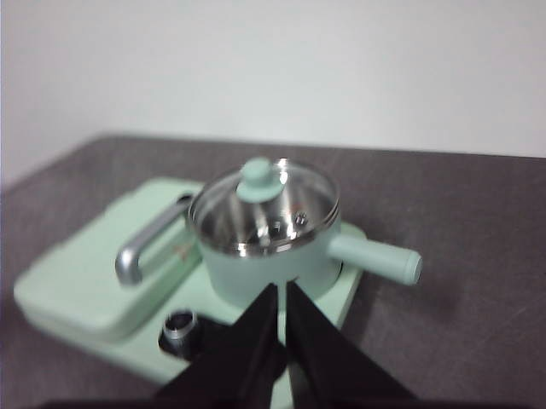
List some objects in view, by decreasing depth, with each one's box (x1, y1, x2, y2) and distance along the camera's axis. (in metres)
1. mint green toy stove: [15, 179, 361, 408]; 0.405 m
2. mint green saucepan: [160, 158, 421, 308]; 0.393 m

